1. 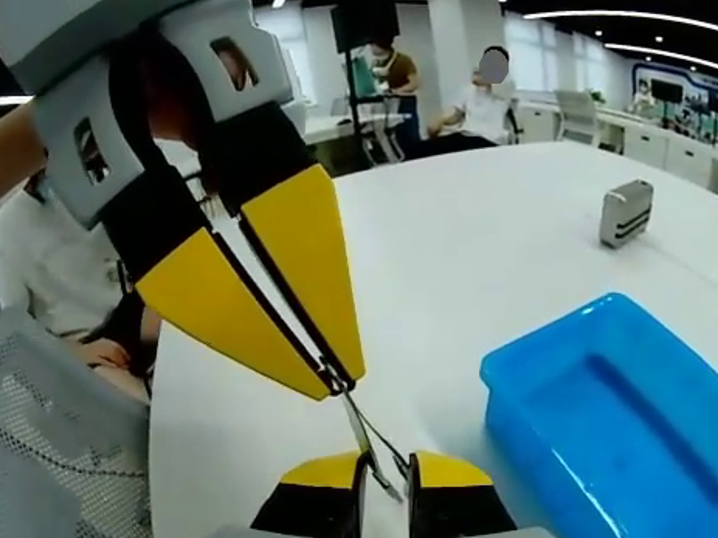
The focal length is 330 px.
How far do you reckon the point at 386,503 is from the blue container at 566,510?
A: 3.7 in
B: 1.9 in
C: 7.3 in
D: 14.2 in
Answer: A
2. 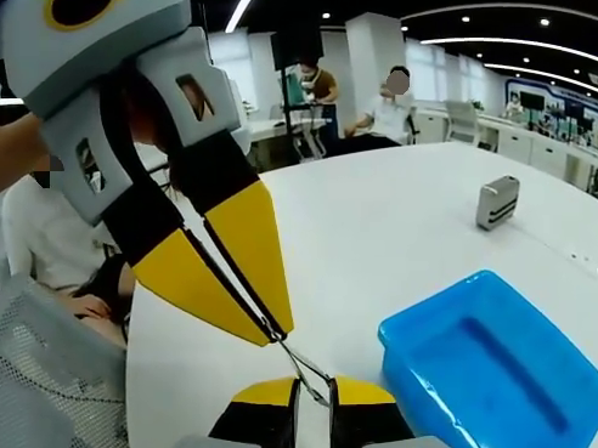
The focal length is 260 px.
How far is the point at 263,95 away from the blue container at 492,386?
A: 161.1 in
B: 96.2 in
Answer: A
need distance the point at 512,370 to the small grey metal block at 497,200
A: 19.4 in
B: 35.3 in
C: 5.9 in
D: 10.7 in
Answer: D
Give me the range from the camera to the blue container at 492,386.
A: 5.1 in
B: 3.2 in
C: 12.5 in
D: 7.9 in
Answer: A
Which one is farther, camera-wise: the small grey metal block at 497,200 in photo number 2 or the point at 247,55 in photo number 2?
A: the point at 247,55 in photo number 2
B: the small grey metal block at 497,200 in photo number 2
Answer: A
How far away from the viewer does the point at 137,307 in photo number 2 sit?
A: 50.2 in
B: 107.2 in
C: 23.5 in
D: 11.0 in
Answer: D
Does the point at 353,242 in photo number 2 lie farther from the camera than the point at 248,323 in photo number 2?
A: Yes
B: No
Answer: A
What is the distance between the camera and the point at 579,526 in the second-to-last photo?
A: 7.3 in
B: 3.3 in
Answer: B
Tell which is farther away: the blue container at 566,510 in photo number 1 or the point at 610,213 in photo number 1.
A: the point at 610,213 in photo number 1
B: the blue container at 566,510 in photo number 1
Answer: A
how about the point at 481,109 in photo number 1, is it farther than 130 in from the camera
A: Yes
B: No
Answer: B
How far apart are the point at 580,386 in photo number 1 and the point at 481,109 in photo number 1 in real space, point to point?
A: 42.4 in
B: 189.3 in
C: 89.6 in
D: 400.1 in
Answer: C
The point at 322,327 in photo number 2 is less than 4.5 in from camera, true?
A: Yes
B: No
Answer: B
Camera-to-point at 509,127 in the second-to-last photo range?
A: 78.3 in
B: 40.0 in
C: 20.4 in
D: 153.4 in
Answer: A
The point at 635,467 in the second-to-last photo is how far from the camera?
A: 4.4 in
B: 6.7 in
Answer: A
